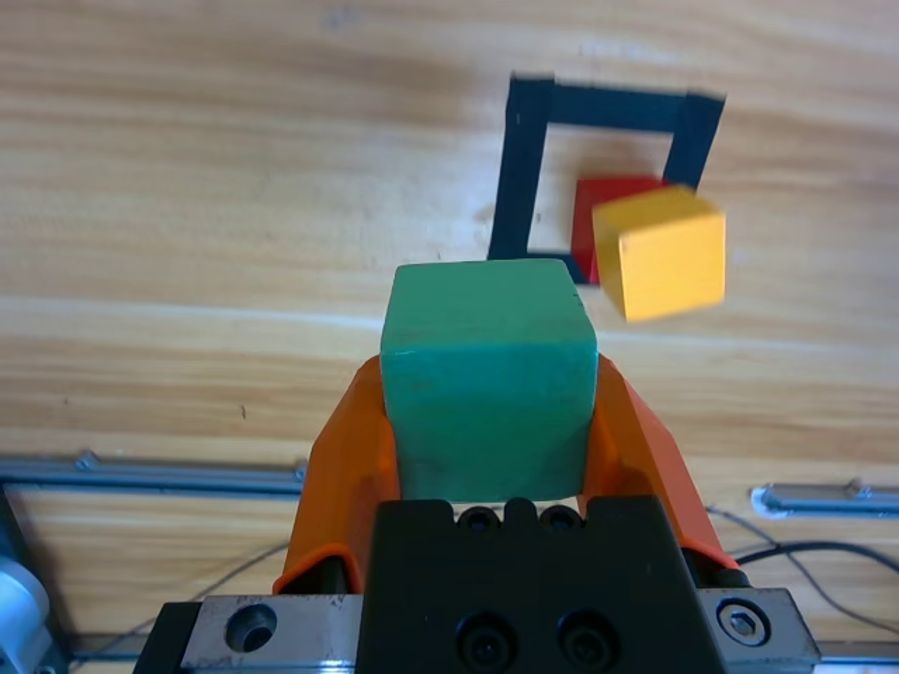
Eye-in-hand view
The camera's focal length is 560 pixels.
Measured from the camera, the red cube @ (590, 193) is 259 mm away.
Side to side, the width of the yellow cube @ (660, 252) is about 50 mm.
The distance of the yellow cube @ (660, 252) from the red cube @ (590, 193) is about 62 mm.
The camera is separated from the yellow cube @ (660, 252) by 210 mm.
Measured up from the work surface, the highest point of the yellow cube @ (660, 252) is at 80 mm.
